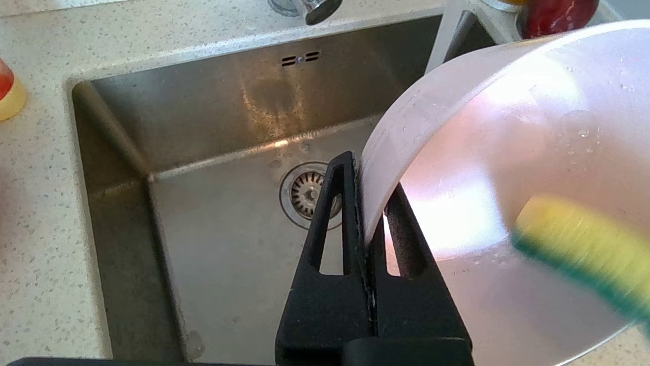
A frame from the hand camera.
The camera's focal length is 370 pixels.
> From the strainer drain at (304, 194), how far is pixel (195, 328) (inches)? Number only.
9.6
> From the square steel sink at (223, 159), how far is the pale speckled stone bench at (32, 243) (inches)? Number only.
12.5
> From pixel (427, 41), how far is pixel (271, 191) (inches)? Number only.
12.5
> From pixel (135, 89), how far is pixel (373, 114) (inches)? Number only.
15.2
